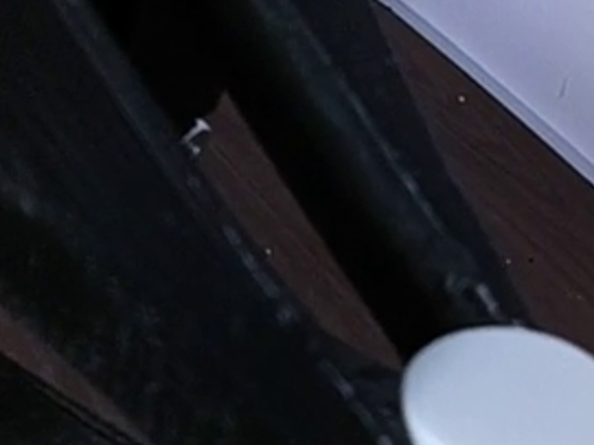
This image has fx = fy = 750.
Q1. Report the depth value at the point at (492, 18). (Unit: mm) Roughly is fine. Spell it out.
A1. Seven hundred thirty-five millimetres.

Q2. what's the real distance the point at (492, 18) to the point at (36, 47)
(Unit: mm) Roughly is fine. Spell it out.
A2. Seven hundred fifty-four millimetres.

Q3. Which is closer to the camera if you compare the point at (570, 270) and the point at (185, 112)?
A3. The point at (185, 112).

Q4. Has the point at (509, 75) got more than 1000 millimetres of space between it and the camera?
A4. No.

Q5. Tell me the distance between the camera and the point at (588, 169). (Unit: mm) Roughly is fine. Spell it out.
A5. Six hundred sixty-nine millimetres.

Q6. depth of the point at (36, 47)
(Unit: mm) Roughly is fine. Spell it out.
A6. Forty millimetres.

Q7. Say how far the point at (185, 112) is from the point at (509, 75). (Unit: mm) Roughly is fine. Spell it out.
A7. Seven hundred twelve millimetres.

Q8. What's the distance to the point at (340, 277) from the camera position, in mm? Roughly is fine. Spell it out.
A8. Five hundred sixty millimetres.

